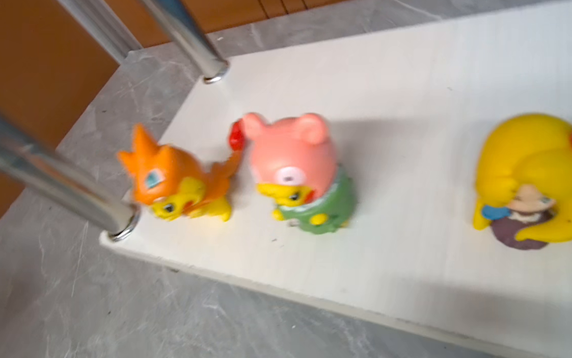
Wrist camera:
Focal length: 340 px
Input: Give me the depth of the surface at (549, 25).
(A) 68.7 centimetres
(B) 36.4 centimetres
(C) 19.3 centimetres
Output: C
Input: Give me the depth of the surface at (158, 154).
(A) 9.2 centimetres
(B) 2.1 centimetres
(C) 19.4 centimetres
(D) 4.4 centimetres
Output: C
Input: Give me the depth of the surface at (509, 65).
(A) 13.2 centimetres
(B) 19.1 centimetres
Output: B
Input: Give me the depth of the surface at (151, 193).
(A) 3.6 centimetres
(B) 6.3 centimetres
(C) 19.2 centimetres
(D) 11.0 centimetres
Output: C
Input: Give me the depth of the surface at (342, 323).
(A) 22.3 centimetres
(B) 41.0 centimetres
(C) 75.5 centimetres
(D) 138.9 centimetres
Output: A
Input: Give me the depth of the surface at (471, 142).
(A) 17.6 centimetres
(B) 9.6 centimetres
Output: A
